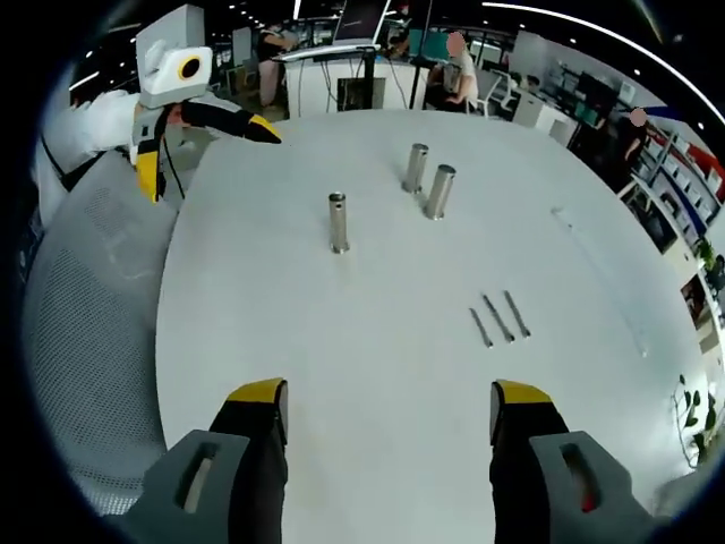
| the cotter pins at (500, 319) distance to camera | 7.9 inches |
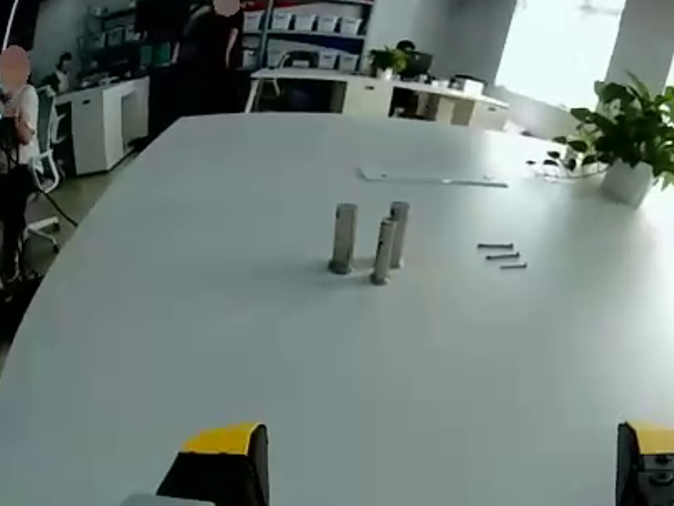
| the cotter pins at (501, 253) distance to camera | 15.7 inches |
